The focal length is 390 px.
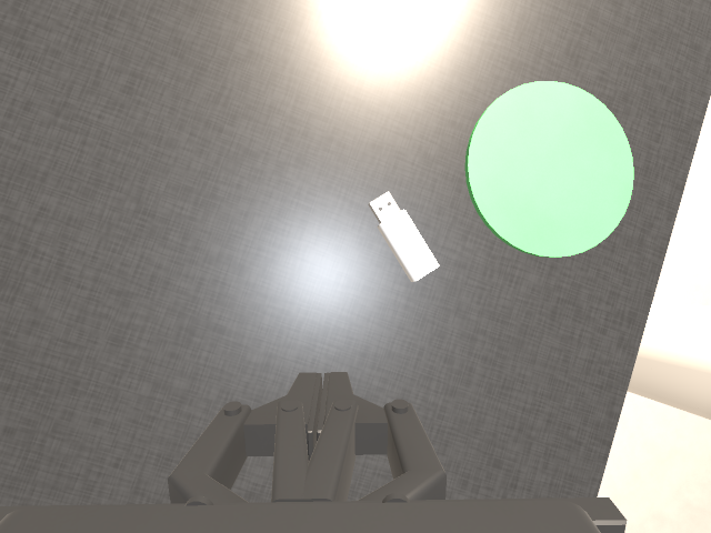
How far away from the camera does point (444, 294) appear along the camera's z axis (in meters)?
0.208

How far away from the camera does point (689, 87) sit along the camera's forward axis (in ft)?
0.758

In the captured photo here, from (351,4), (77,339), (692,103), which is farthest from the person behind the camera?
(692,103)

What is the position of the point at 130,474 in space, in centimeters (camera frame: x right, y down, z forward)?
(-10.7, 9.9, 18.6)

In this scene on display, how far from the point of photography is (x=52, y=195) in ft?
0.612

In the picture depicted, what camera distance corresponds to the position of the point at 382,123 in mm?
208

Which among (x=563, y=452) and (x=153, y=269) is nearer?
(x=153, y=269)

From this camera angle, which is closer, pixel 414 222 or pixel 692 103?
pixel 414 222

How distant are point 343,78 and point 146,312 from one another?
0.507 ft

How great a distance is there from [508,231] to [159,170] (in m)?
0.181

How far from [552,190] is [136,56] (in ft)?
0.738

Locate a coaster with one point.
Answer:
(549, 169)

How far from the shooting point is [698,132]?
9.08 inches

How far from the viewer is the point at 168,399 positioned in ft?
0.621

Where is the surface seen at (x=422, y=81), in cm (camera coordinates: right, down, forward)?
(3.6, -9.9, 21.1)

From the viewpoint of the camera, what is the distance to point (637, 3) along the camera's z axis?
0.229m

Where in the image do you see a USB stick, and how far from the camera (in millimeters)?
[402,238], 196 millimeters

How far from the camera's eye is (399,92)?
8.24 inches

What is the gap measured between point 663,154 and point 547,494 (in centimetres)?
20.3
